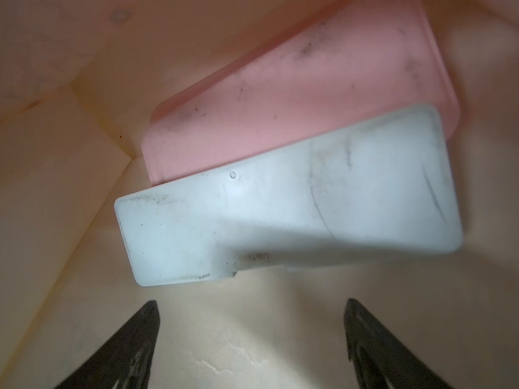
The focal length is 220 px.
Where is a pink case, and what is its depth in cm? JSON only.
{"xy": [361, 66], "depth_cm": 12.8}
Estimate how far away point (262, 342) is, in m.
0.136
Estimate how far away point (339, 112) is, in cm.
13.1
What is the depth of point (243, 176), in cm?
12.8
